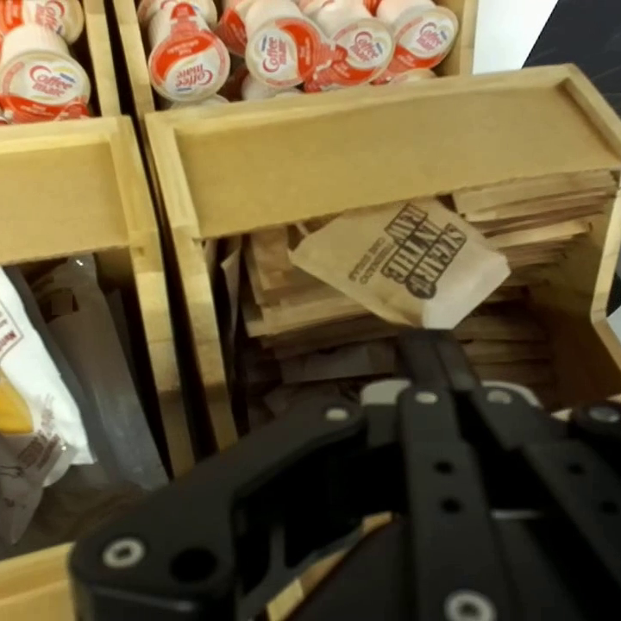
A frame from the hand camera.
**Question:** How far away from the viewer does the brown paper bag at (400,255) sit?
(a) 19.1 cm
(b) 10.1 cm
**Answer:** a

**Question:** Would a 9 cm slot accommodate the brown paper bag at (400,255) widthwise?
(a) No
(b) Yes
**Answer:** b

